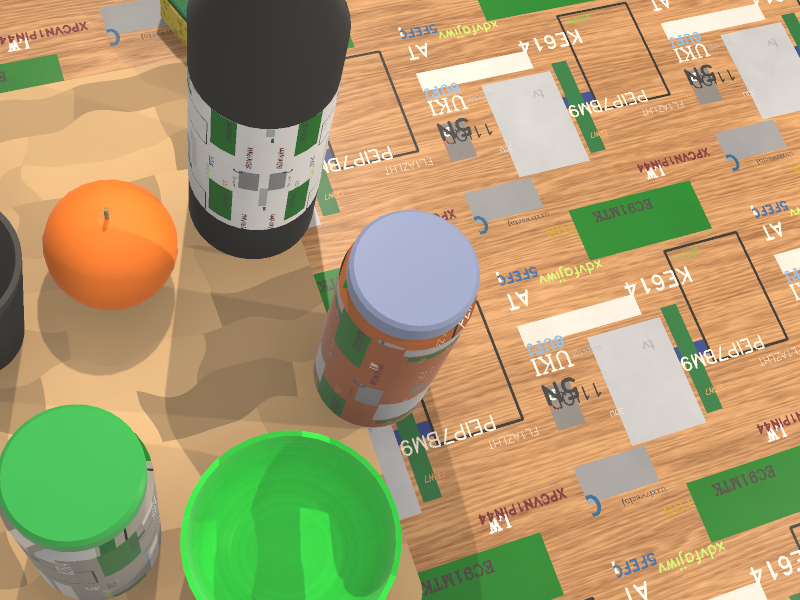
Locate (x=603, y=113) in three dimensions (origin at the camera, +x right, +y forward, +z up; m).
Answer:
(0.137, 0.766, 0.126)

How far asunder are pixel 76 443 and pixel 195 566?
5.10 inches

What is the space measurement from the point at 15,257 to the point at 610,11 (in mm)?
453

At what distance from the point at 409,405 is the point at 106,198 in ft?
0.651

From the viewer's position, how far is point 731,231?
2.450 feet

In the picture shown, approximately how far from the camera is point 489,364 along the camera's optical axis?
0.682 meters

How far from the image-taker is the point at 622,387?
0.691 metres

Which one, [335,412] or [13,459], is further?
[335,412]

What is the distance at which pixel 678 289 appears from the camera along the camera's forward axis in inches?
28.48

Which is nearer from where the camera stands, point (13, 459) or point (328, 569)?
point (13, 459)

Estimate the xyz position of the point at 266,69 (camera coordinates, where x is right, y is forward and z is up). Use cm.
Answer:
(-5.9, 50.6, 10.3)

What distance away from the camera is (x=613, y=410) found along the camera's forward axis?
68.4 cm

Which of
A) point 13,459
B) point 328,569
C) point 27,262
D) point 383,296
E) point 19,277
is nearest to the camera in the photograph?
point 13,459

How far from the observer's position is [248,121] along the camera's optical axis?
0.540 meters

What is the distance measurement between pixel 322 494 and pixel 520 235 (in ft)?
0.696

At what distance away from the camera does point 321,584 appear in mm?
610

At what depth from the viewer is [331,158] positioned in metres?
0.718

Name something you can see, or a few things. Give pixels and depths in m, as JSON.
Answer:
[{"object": "bowl", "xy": [291, 523], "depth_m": 0.621}]
